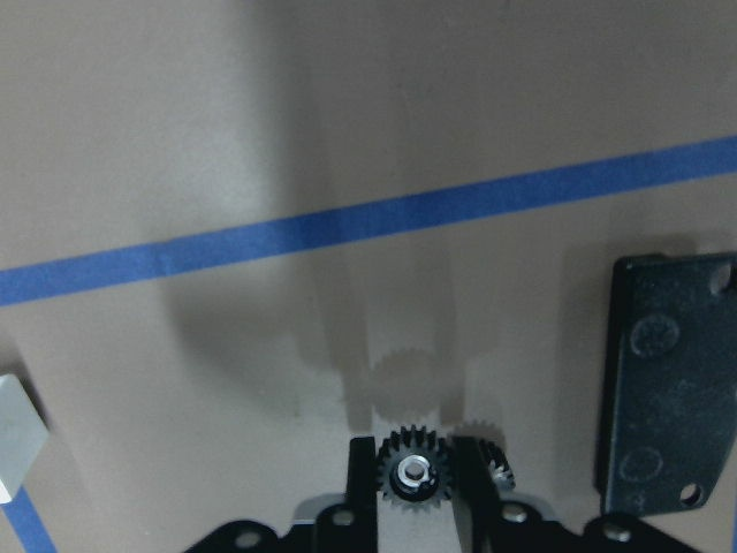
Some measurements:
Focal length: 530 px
excess range of pixel (548, 487) relative to pixel (114, 67) ... 5 cm
range to pixel (612, 355) ... 16 cm
range pixel (146, 273) to pixel (612, 355) ... 13 cm
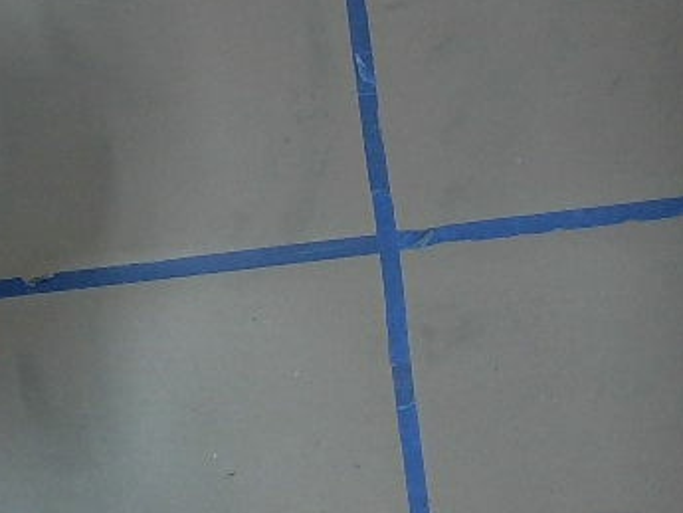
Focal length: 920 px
range to pixel (301, 399) ... 48 cm
range pixel (529, 242) to pixel (301, 399) ... 14 cm
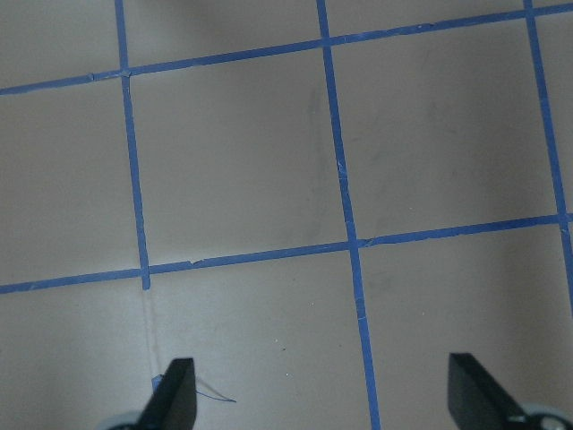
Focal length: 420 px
range to pixel (244, 391) ... 48 cm
range pixel (452, 159) to pixel (113, 220) ... 40 cm
